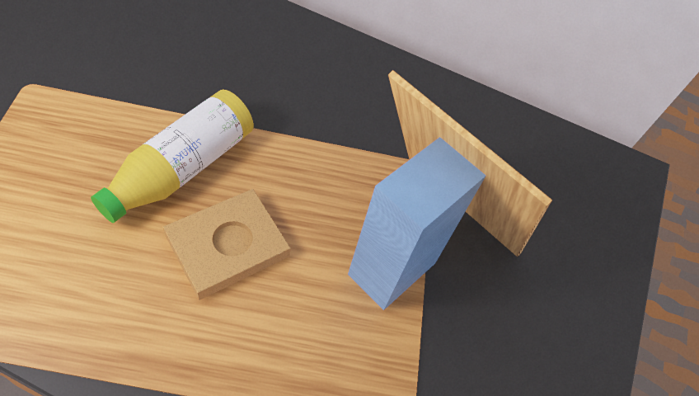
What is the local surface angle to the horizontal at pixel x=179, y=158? 42°
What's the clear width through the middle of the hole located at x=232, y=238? 4 cm
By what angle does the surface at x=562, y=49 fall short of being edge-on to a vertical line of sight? 0°
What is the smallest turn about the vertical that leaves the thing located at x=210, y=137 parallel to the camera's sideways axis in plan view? 51°
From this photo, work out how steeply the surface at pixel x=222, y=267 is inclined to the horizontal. 0°
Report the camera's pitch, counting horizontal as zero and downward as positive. 56°
